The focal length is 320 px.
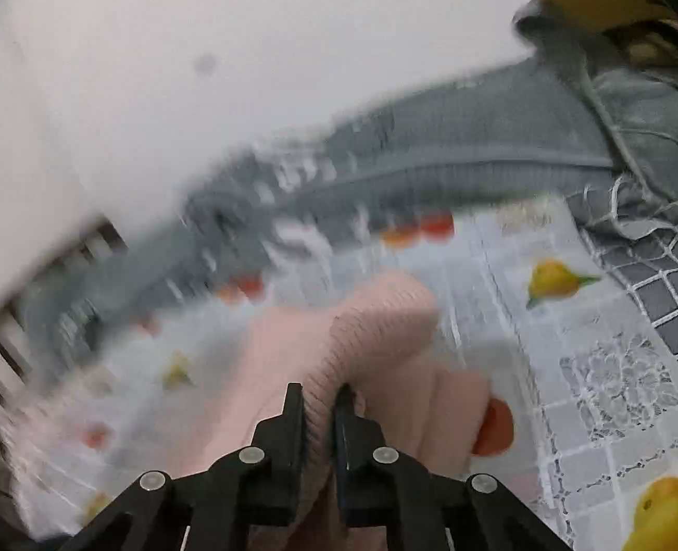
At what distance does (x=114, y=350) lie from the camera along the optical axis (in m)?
0.506

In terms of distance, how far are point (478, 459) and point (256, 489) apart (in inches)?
5.46

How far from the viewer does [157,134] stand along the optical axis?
0.832 m

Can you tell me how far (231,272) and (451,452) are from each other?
0.403 m

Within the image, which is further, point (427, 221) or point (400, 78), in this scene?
point (400, 78)

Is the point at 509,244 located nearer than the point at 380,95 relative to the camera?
Yes

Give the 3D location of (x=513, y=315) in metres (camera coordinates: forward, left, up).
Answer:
(0.234, -0.143, -0.029)

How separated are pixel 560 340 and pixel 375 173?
10.74 inches

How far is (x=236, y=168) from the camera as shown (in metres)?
0.504

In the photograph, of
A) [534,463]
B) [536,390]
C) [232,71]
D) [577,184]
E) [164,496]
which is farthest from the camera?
[232,71]

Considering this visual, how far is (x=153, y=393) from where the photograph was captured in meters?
0.360

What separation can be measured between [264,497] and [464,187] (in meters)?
0.350

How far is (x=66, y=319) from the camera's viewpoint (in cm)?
64.6

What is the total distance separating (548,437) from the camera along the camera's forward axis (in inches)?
5.39

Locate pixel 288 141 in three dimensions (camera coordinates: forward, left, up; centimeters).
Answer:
(54.4, 8.8, 24.5)

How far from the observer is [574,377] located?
160 mm

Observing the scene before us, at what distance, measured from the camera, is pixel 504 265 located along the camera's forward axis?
0.937 feet

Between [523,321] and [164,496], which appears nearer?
[164,496]

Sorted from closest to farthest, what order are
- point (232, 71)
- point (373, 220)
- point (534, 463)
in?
point (534, 463), point (373, 220), point (232, 71)

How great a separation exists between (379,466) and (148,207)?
1205mm

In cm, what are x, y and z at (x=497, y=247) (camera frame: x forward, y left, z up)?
(29.5, -15.8, 3.2)

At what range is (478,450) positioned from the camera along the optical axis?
0.496ft

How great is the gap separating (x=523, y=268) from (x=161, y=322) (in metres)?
0.519
